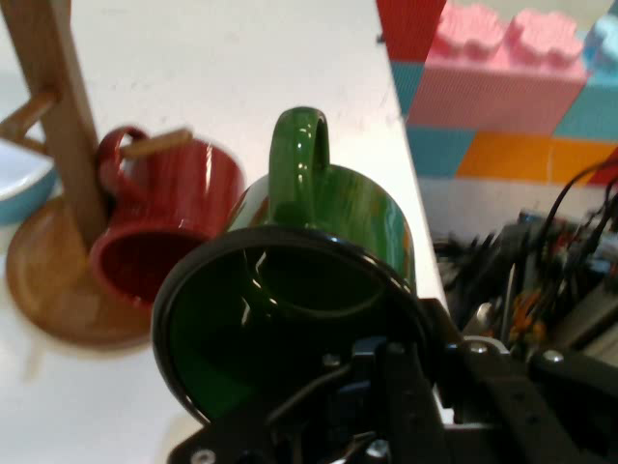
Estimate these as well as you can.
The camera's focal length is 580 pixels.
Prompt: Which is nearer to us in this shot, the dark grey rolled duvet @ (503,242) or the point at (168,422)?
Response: not in view

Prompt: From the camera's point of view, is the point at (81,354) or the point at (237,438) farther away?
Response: point at (81,354)

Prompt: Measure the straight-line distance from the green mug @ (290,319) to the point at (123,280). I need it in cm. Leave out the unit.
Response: 19.9

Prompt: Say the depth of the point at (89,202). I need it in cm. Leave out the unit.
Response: 36.3

